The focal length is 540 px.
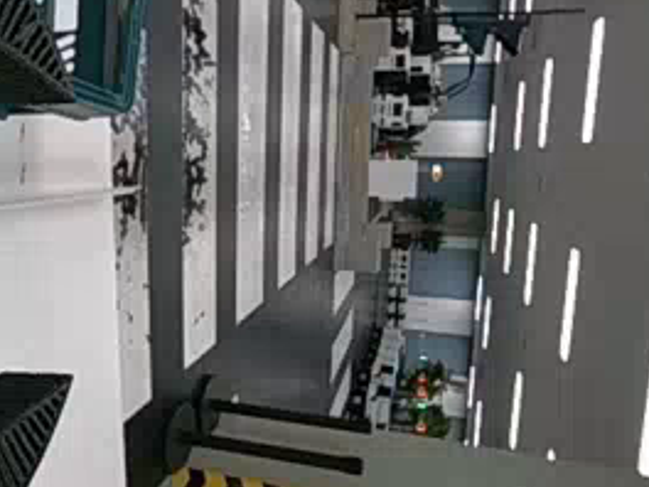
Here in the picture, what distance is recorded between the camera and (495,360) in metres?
10.894

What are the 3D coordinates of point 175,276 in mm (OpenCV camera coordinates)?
(-687, 153, 2393)

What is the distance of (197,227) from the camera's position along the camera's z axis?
260.4cm

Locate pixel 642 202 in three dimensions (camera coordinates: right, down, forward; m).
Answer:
(2.438, -0.316, 4.416)

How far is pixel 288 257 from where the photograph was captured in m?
4.428

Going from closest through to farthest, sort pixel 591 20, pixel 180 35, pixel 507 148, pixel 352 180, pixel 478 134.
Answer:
pixel 180 35 → pixel 591 20 → pixel 352 180 → pixel 507 148 → pixel 478 134

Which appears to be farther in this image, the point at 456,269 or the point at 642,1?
the point at 456,269

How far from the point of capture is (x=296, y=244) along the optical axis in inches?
183.56

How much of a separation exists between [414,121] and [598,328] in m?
5.325

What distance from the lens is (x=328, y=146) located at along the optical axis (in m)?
5.809

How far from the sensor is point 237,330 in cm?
329.7

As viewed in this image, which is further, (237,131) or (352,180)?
(352,180)

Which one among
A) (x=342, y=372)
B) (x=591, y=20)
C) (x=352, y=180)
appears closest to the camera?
(x=591, y=20)

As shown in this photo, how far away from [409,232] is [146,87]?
12742mm

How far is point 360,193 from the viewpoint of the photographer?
24.503 ft

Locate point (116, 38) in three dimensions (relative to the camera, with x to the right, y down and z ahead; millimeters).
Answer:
(-128, -127, 315)

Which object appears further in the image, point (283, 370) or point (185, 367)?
point (283, 370)

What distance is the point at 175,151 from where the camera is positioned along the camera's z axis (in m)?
2.309

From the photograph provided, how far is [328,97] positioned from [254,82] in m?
2.437

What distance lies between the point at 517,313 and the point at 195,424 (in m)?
7.567

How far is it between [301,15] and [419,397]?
26.780 feet

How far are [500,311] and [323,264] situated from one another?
5.907m

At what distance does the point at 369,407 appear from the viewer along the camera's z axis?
30.497ft
